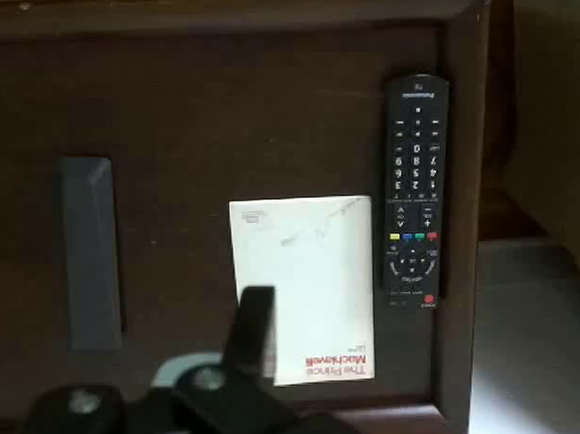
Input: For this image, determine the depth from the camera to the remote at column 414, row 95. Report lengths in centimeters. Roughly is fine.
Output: 56 cm
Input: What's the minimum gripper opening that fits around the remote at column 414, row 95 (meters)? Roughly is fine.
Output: 0.05 m
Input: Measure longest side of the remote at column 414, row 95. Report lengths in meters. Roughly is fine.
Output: 0.21 m
